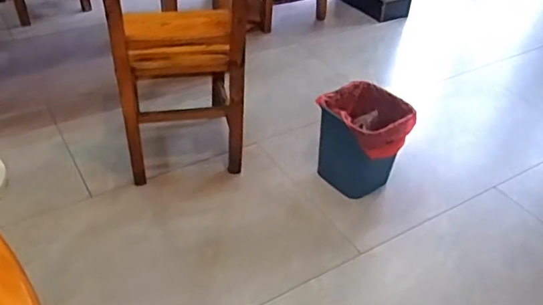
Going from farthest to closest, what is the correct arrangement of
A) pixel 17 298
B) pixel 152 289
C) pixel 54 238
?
pixel 54 238 → pixel 152 289 → pixel 17 298

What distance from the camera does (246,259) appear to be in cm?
136.2

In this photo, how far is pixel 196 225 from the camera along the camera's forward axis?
1.43 metres

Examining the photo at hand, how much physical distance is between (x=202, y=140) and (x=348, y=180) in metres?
0.59

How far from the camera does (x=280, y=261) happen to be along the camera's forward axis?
1.37 metres

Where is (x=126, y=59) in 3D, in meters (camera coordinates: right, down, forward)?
(-0.377, -0.242, 1.290)

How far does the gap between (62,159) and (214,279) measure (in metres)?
0.73

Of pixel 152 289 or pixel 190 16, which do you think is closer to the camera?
pixel 152 289

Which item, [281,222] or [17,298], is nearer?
[17,298]

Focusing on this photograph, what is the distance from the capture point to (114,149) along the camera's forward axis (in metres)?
1.70

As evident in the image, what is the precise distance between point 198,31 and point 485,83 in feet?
4.11

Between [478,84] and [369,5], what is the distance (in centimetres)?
74.9

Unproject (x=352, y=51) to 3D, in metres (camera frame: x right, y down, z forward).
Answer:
(0.386, -0.478, 2.365)

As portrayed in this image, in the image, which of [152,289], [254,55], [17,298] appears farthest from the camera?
[254,55]

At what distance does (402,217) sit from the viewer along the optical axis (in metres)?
1.49

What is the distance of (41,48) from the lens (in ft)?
7.26

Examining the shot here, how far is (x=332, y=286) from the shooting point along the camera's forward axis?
1.32 meters

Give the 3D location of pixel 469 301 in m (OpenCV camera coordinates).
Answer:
(0.524, 0.395, 1.315)

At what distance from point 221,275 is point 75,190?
22.97 inches

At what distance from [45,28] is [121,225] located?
1.33 m

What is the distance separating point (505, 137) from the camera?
1912 millimetres

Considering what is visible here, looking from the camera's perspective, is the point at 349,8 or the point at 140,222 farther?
the point at 349,8

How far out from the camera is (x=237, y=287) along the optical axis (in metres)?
1.30
